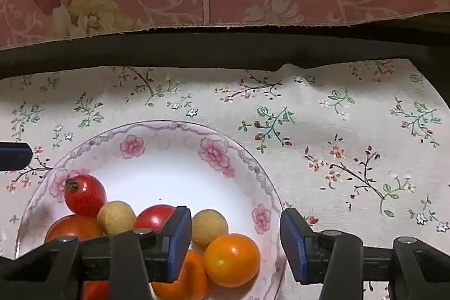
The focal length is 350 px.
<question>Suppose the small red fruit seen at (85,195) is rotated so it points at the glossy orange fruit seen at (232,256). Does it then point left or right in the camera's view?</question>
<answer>right</answer>
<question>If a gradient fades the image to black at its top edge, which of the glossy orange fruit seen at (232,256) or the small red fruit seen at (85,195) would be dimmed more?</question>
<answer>the small red fruit</answer>
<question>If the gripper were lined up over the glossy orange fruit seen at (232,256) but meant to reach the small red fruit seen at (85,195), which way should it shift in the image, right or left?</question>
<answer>left</answer>
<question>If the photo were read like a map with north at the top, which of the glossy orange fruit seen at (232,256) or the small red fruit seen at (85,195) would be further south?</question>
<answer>the glossy orange fruit</answer>
